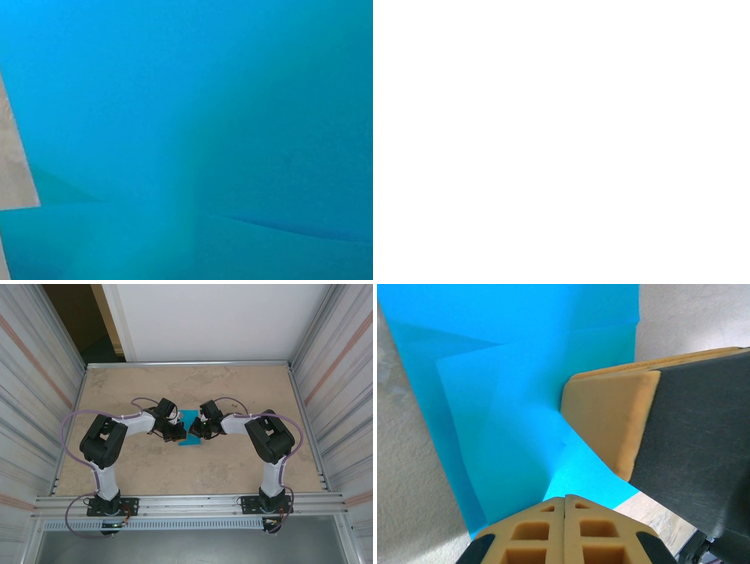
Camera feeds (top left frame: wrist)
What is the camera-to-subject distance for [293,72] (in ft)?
0.213

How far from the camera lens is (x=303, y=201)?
0.228ft

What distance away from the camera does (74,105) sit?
103 mm

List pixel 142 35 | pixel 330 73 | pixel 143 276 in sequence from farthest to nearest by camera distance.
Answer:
pixel 143 276
pixel 142 35
pixel 330 73

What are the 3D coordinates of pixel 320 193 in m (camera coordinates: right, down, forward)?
(0.020, 0.008, 0.067)

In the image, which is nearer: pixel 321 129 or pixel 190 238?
pixel 321 129

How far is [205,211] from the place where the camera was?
0.085 meters

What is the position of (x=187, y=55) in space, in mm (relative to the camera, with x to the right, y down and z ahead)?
(0, -14, 77)

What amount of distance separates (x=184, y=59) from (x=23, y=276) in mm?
97

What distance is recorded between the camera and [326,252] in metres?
0.069

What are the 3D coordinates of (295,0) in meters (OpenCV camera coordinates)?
(0.015, -0.019, 0.062)

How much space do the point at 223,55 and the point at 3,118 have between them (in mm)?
79

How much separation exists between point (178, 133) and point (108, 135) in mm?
21

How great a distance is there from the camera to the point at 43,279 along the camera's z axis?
0.135 metres

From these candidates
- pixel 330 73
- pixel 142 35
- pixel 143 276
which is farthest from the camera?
pixel 143 276

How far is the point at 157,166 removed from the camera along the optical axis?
0.090 meters

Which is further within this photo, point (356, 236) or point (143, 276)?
point (143, 276)

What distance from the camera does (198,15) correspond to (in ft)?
0.241

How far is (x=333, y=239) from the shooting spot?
0.221ft
